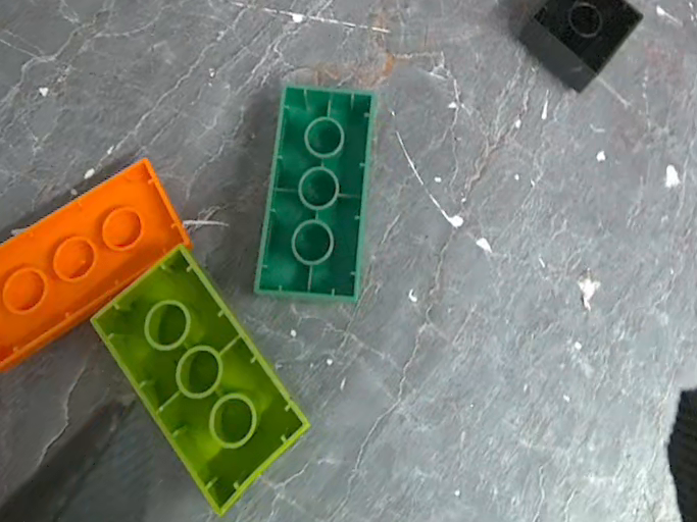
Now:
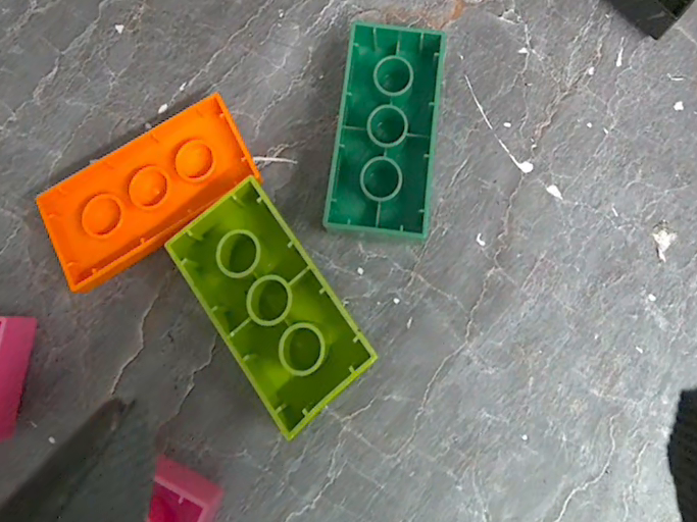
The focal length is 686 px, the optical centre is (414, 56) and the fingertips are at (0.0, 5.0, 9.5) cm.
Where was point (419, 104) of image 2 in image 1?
[350, 165]
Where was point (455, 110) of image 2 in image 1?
[387, 166]
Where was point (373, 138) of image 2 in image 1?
[304, 201]
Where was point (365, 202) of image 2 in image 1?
[297, 266]
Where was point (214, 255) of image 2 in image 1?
[142, 327]
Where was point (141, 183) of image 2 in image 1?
[66, 253]
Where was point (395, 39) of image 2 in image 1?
[326, 100]
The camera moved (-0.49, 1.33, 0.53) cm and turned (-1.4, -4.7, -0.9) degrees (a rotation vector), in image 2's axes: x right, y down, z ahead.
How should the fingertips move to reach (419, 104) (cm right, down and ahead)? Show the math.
Same point in image 1: (350, 165)
Lens distortion: small, but non-square pixels can throw off triangulation
Depth by eye ≈ 22.7 cm
Right of the camera = (x - centre x) * depth / focal length = (419 - 414) * 22.7 / 686 = 0.2 cm
Down from the camera = (y - centre y) * depth / focal length = (104 - 56) * 22.7 / 686 = 1.6 cm
From the fingertips = (right, down, depth) - fingertips = (0.2, 1.6, 22.7) - (0.0, 5.0, 9.5) = (0.2, -3.4, 13.2) cm
Would closing now pinch that exact spot? no
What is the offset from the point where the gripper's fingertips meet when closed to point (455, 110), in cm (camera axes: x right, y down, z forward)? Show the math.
Same point in image 1: (387, 166)
Lens distortion: small, but non-square pixels can throw off triangulation
Depth by eye ≈ 24.3 cm
Right of the camera = (x - centre x) * depth / focal length = (455 - 414) * 24.3 / 686 = 1.5 cm
Down from the camera = (y - centre y) * depth / focal length = (110 - 56) * 24.3 / 686 = 1.9 cm
From the fingertips = (right, down, depth) - fingertips = (1.5, 1.9, 24.3) - (0.0, 5.0, 9.5) = (1.5, -3.1, 14.8) cm
Would closing now pinch that exact spot? no
